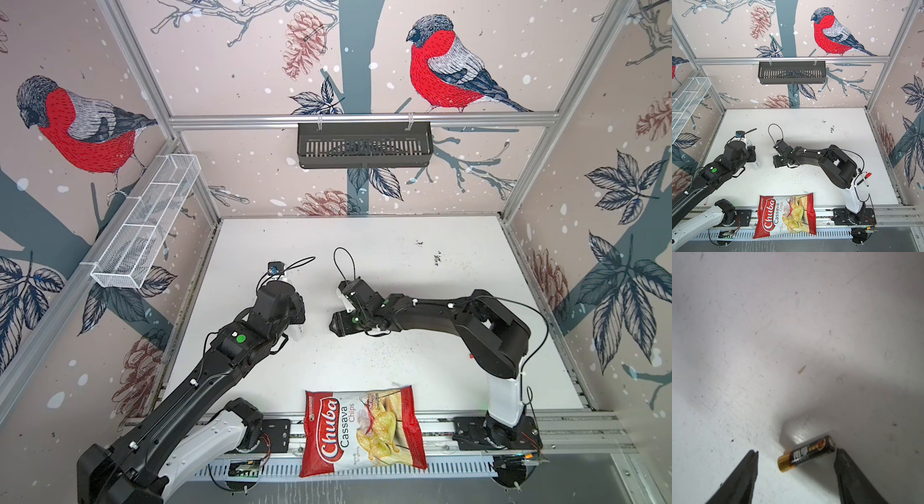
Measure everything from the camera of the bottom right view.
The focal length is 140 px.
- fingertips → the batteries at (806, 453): 1 centimeter
